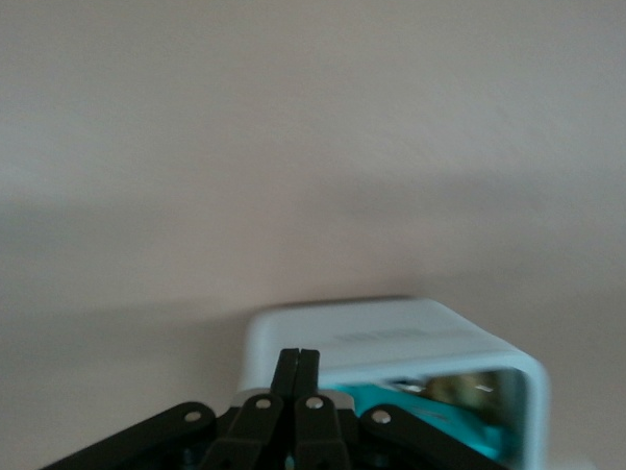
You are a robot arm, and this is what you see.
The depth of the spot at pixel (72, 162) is 25.8 cm.
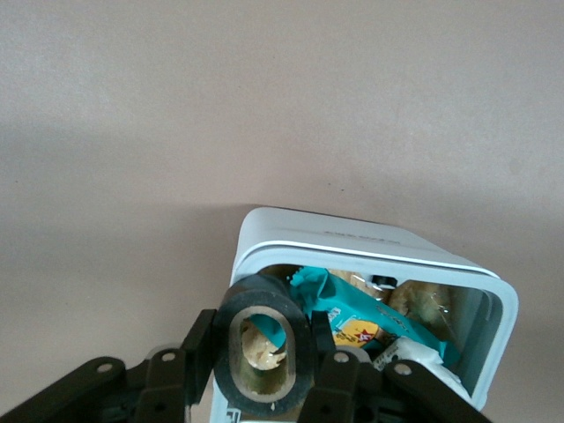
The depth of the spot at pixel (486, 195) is 29.1 cm.
